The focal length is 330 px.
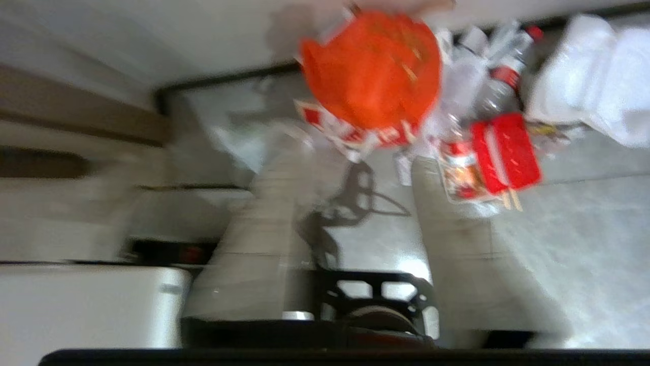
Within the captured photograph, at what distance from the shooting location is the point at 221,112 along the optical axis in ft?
2.897

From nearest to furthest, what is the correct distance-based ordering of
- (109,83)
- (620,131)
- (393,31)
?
(393,31)
(620,131)
(109,83)

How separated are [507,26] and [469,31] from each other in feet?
0.251

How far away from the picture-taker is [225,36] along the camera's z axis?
2.153ft

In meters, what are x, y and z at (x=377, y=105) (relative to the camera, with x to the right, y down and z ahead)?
(0.084, -0.130, 0.541)

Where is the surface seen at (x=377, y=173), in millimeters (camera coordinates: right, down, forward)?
(125, -28, 809)

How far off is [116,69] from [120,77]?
4.1cm

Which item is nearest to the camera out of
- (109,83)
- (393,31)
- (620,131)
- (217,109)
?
(393,31)

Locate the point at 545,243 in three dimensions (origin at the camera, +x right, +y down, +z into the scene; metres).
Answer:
(0.510, 0.136, 0.762)

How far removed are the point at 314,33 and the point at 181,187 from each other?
51.5cm

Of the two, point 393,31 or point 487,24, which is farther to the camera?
point 487,24

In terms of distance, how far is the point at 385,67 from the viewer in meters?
0.529

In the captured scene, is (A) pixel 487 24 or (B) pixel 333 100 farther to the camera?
(A) pixel 487 24

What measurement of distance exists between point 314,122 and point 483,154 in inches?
15.07

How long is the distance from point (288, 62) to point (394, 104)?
38.1cm

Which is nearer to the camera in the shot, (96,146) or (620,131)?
(620,131)

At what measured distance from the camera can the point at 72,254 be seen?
97.6 cm

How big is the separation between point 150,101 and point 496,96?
86.8cm

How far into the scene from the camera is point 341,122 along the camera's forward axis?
60.7 cm

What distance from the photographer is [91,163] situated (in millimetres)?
946

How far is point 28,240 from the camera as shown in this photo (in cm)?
100.6

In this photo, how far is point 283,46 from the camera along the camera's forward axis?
28.68 inches

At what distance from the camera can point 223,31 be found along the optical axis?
63.2cm
